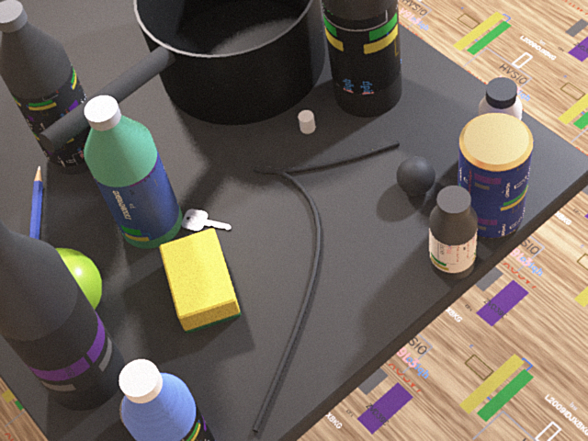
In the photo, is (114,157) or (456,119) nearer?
(114,157)

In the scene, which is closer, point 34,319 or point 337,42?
point 34,319

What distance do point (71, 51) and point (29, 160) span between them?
6.43 inches

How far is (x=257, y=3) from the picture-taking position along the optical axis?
1.185 metres

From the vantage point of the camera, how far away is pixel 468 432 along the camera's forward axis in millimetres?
1516

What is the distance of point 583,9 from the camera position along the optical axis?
6.439 ft

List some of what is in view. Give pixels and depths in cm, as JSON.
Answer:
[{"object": "bottle", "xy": [159, 406], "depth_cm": 74.7}, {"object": "can", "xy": [495, 171], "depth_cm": 87.2}]

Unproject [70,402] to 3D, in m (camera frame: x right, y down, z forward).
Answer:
(-0.208, 0.169, 0.908)

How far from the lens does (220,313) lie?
94.0 centimetres

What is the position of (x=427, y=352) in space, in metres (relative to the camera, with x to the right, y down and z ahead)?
(0.219, 0.216, 1.598)

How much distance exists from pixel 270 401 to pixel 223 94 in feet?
1.108

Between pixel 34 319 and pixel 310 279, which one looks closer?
pixel 34 319

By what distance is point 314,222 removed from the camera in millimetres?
1001

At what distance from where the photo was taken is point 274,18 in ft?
3.828

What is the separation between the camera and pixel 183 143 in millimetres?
1085

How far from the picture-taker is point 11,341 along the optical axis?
806mm

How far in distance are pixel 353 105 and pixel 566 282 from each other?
73.3 cm

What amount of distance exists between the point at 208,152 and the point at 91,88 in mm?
180
